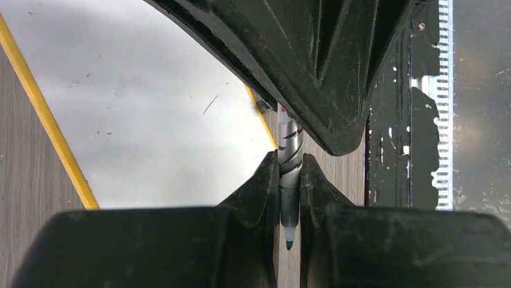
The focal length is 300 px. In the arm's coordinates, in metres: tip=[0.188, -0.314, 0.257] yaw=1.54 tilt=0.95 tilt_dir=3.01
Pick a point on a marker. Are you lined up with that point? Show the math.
Marker: at (290, 138)
Going straight down, the gripper lands at: (265, 150)
Gap right in the picture ≈ -0.003 m
Gap up in the picture ≈ 0.010 m
Picture right, in the arm's axes = (cos(yaw), sin(yaw)) = (cos(1.54), sin(1.54)) = (0.031, 1.000)
Picture up, in the arm's axes = (-sin(yaw), cos(yaw)) = (-1.000, 0.031)
Move = gap right × picture right + gap up × picture up = -0.003 × (0.031, 1.000) + 0.010 × (-1.000, 0.031) = (-0.010, -0.003) m
Target = tip + move = (0.188, -0.314) + (-0.010, -0.003) = (0.178, -0.317) m
Distance to move = √((-0.010)² + (-0.003)²) = 0.010 m
Lined up (within 0.02 m)? 0.010 < 0.02, so yes
